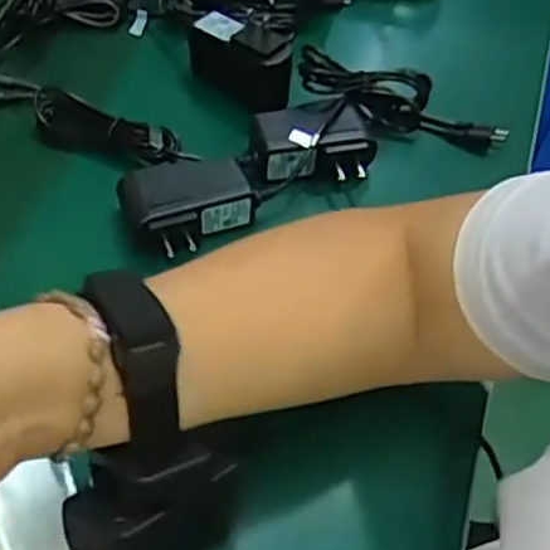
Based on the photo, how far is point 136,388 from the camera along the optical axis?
0.894 ft

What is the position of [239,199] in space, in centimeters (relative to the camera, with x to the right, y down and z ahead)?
(-2.0, -4.3, 44.3)

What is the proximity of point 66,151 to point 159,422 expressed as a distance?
0.26m

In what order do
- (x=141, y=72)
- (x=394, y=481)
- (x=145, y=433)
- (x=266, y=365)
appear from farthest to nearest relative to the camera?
(x=141, y=72), (x=394, y=481), (x=266, y=365), (x=145, y=433)

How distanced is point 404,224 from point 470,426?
0.11 metres

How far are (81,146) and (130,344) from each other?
0.830 feet

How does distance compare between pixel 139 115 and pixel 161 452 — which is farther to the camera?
pixel 139 115

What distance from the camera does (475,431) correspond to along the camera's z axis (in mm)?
381

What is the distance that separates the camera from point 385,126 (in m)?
0.51

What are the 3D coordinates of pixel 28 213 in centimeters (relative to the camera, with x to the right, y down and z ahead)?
(-15.4, -3.8, 48.2)

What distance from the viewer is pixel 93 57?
0.54m

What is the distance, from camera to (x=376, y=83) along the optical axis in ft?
1.64

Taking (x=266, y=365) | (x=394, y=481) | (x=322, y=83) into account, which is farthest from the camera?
(x=322, y=83)

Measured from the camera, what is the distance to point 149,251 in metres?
0.44

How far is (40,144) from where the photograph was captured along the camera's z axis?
1.619ft

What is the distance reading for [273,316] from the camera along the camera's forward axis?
32.4 cm

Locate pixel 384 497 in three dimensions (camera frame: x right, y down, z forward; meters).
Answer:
(0.053, 0.108, 0.372)

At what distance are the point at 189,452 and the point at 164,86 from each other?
1.061 feet

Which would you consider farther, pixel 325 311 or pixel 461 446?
pixel 461 446

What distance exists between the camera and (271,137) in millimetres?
467

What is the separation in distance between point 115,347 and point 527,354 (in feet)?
0.52

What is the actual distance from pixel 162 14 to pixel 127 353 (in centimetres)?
36.4

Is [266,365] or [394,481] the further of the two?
[394,481]
